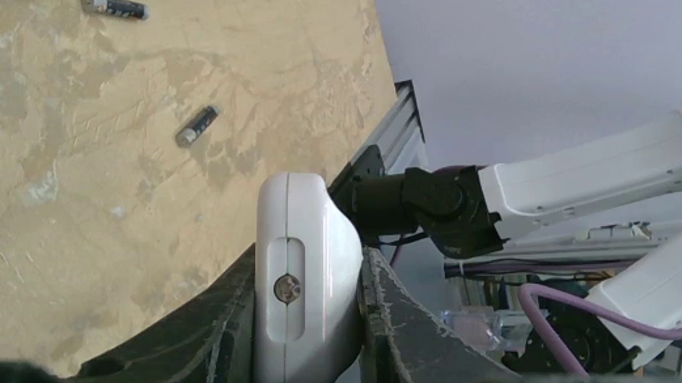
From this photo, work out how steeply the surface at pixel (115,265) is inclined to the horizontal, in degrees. 0°
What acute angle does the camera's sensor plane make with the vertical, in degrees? 25°
